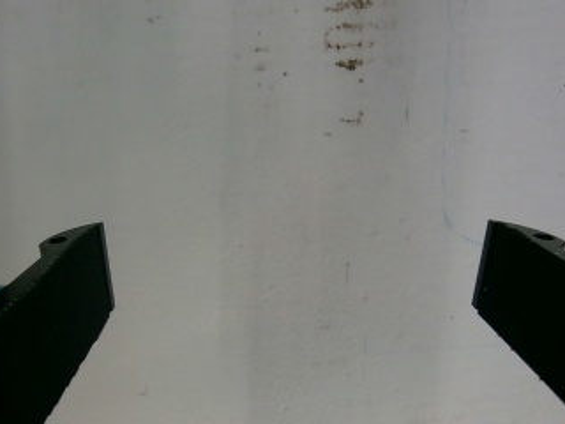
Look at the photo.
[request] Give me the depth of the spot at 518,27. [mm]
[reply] 249
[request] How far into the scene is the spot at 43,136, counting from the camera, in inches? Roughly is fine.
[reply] 9
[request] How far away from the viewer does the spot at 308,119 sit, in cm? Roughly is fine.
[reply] 24
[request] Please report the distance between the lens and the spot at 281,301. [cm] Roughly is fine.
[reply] 25
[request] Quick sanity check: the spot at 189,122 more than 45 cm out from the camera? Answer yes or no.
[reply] No.
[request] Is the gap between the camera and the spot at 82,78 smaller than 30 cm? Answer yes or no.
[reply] Yes.
